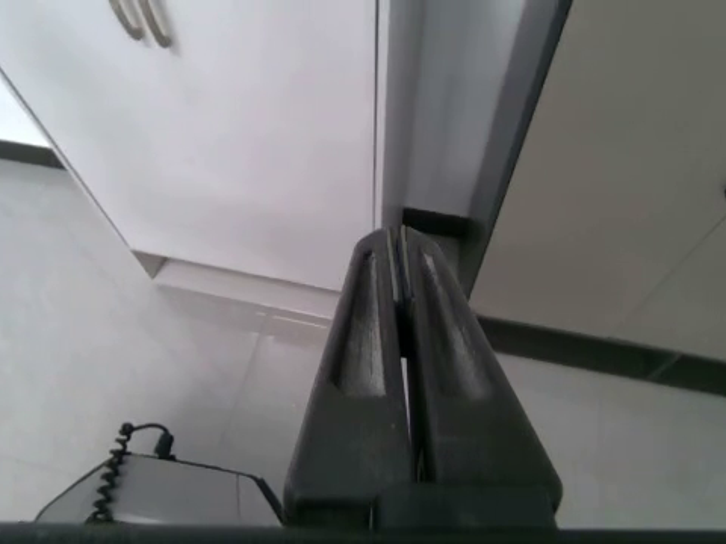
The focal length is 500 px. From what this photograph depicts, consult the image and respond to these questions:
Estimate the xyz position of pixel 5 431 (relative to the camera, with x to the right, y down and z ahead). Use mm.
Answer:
(-782, 349, 1065)

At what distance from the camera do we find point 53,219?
1300mm

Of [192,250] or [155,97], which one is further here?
[192,250]

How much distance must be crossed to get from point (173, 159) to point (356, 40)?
0.391 meters

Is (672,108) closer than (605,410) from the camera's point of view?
Yes

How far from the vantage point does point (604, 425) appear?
102.8 cm

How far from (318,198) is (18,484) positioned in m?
0.890

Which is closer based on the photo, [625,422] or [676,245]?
[676,245]

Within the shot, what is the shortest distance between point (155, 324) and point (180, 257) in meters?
0.211

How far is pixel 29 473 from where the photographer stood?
3.370 feet

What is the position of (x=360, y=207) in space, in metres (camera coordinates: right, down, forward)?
(-0.004, -0.101, 0.774)

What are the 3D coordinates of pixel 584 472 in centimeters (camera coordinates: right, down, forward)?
(44.5, 40.3, 99.0)

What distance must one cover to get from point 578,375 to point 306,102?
0.836 m

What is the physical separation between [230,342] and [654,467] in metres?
0.932

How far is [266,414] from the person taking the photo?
105.6cm

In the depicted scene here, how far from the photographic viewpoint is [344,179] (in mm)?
726

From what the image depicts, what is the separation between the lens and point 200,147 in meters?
0.740

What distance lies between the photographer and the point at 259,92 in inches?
24.68

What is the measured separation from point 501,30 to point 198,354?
897 millimetres

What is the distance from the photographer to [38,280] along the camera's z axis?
1219 mm

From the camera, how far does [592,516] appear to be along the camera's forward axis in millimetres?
944
